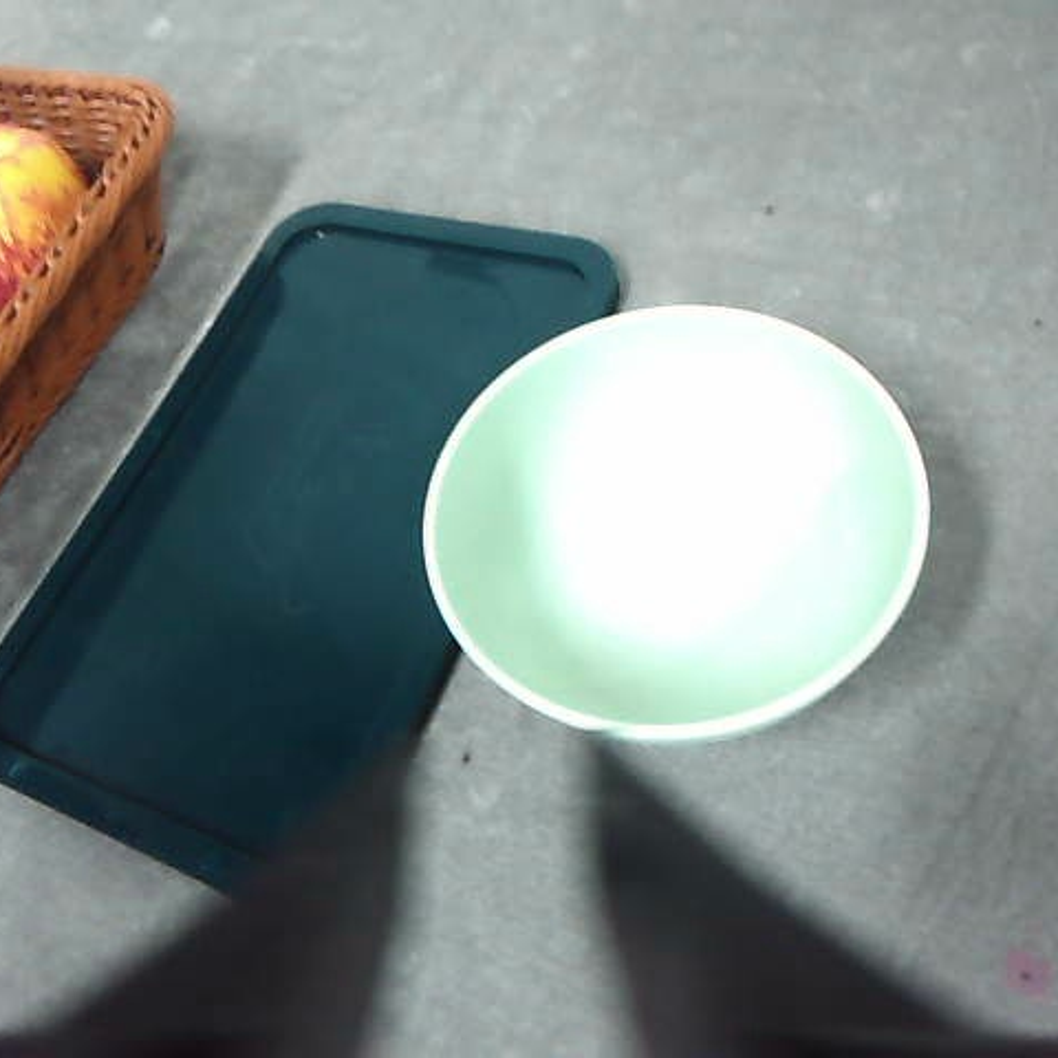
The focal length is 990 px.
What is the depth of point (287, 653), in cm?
34.0
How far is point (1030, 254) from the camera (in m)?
0.352
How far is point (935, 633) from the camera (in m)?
0.297
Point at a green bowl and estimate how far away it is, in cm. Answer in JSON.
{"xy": [677, 508], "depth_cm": 34.0}
